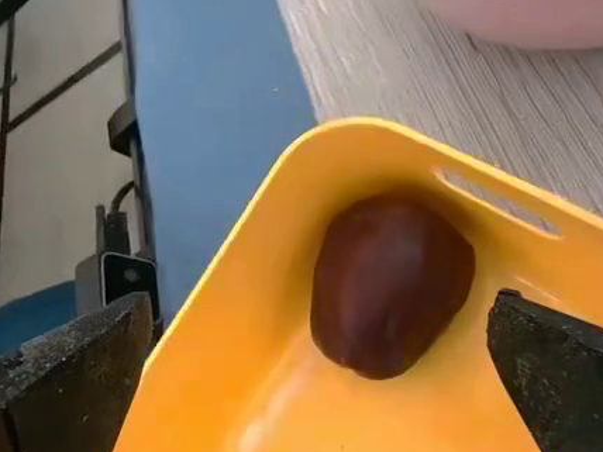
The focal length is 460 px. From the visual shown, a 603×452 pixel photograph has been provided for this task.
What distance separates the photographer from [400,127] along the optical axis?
0.15 m

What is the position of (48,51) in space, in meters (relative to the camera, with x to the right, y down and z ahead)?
(-1.132, -0.782, 1.962)

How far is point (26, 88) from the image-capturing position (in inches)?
77.85

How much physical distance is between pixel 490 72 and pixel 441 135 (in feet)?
0.12

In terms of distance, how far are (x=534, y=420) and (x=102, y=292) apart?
0.23 m

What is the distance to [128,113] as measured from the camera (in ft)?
1.16

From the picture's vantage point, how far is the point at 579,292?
0.551ft

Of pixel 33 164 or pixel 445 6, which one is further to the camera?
pixel 33 164

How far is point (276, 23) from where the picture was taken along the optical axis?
0.31m

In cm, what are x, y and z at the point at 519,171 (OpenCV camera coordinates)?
(9.7, -2.5, 21.1)

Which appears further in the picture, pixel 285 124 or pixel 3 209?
pixel 3 209

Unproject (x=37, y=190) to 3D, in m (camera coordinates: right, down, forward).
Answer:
(-1.030, -0.138, 1.706)

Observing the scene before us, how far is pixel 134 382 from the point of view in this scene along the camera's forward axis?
0.311 ft

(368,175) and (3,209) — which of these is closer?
(368,175)

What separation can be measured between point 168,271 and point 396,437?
0.17 m

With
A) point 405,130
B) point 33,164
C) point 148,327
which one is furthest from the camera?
point 33,164

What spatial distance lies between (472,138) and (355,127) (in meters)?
0.09

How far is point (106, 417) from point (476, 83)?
0.22 m

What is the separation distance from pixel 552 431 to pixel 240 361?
0.524 feet

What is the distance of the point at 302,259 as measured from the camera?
215 mm

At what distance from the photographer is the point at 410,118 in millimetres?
243

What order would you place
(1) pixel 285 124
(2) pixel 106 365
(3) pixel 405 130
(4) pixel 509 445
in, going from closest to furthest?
(2) pixel 106 365
(3) pixel 405 130
(4) pixel 509 445
(1) pixel 285 124

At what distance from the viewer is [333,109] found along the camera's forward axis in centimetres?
26.7
